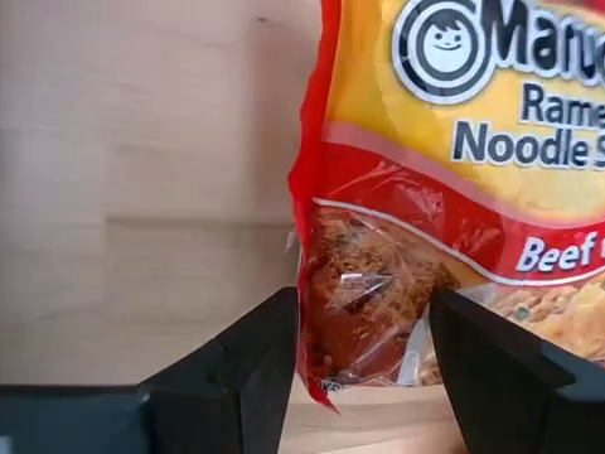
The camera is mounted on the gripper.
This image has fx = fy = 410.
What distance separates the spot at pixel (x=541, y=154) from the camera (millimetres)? Approximately 89 millimetres
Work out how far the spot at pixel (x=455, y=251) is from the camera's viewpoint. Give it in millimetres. Approximately 94 millimetres
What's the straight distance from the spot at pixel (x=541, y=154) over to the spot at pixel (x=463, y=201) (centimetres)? Approximately 2.1 centimetres
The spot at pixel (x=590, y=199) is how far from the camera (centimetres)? Approximately 9.6 centimetres
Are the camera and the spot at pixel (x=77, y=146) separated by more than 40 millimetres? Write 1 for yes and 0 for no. 1
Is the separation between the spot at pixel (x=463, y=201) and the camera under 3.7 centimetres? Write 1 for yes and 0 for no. 0
